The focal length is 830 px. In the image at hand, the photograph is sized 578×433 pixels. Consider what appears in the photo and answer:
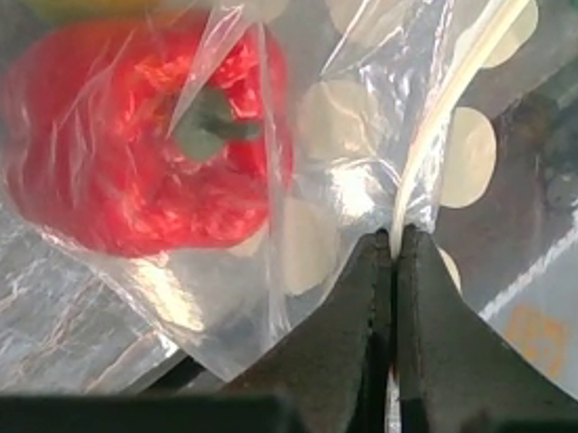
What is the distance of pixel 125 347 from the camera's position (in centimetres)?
36.9

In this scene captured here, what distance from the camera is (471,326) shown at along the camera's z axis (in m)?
0.102

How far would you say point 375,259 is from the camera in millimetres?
132

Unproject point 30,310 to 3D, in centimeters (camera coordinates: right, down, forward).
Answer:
(-9.6, 3.5, 33.2)

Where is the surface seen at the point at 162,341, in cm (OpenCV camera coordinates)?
(-5.4, 5.4, 38.0)

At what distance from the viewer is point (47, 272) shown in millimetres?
329

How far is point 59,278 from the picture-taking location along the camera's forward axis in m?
0.334

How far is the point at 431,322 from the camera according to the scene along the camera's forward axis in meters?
0.104

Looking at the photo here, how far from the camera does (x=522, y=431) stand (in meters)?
0.035

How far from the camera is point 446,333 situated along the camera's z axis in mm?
100

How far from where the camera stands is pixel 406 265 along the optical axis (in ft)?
0.426
